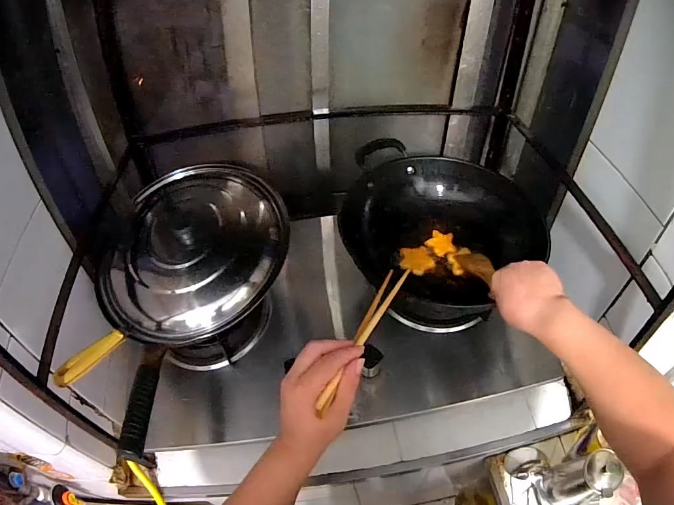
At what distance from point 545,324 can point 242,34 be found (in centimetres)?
66.3

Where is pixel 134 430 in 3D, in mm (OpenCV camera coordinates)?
(-256, 200, 408)

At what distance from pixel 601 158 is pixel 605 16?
0.331 meters

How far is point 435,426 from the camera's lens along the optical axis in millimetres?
624

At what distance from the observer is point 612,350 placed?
30.7cm

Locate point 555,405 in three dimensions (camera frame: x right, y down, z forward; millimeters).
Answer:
(388, 279, 615)

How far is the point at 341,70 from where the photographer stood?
721 millimetres

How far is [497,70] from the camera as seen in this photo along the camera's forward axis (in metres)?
0.762

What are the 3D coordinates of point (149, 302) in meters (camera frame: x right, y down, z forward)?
(-0.319, 0.074, 0.621)

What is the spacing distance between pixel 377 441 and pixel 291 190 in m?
0.558

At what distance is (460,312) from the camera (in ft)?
2.259

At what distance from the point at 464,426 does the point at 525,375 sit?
26.1 centimetres

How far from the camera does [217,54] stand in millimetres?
648

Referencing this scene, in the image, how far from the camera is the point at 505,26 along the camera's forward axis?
2.255 ft

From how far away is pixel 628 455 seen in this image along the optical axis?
0.820ft

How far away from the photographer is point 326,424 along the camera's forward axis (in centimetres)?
36.4

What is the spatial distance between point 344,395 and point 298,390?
0.153 feet
